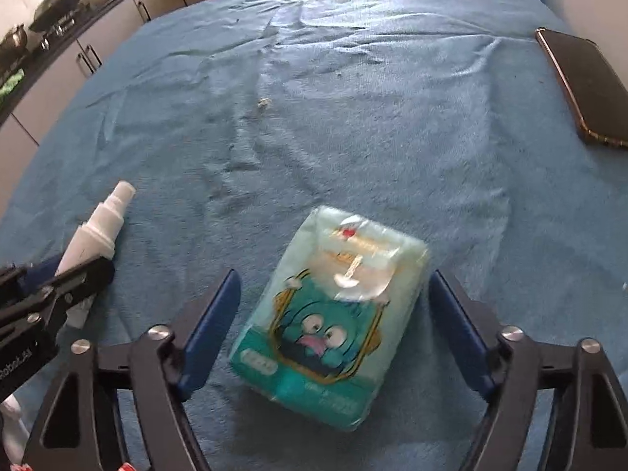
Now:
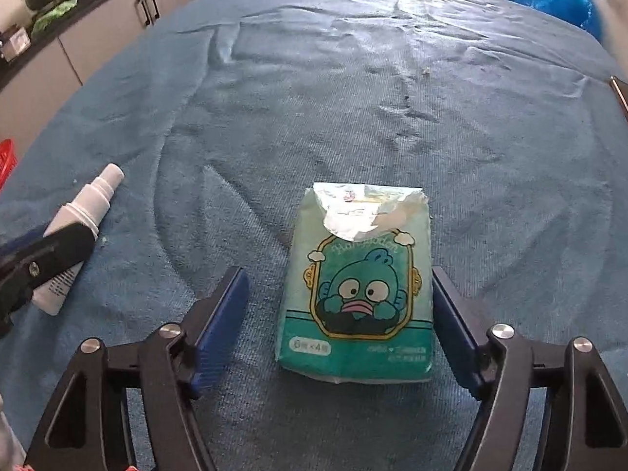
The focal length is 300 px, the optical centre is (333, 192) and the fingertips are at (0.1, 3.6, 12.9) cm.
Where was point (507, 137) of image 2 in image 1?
[344, 163]
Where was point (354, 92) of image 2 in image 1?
[187, 153]
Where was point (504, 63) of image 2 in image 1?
[374, 56]
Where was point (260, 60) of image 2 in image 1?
[128, 132]
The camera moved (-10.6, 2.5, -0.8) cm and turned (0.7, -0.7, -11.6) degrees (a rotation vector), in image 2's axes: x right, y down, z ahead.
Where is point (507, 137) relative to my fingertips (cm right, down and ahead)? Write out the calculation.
In image 1: (344, 163)
Lens distortion: too large to triangulate
Estimated depth: about 17.2 cm
Right of the camera: about 11.5 cm
Down from the camera: about -3.6 cm
From the fingertips = (right, down, depth) - fingertips = (11.5, -3.6, 17.2) - (0.1, 3.6, 12.9) = (11.4, -7.2, 4.3) cm
Between the fingers? no
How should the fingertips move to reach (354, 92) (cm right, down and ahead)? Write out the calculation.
In image 1: (187, 153)
Lens distortion: too large to triangulate
Estimated depth: about 19.9 cm
Right of the camera: about 1.5 cm
Down from the camera: about -6.9 cm
From the fingertips = (right, down, depth) - fingertips = (1.5, -6.9, 19.9) - (0.1, 3.6, 12.9) = (1.4, -10.5, 7.0) cm
Between the fingers? no
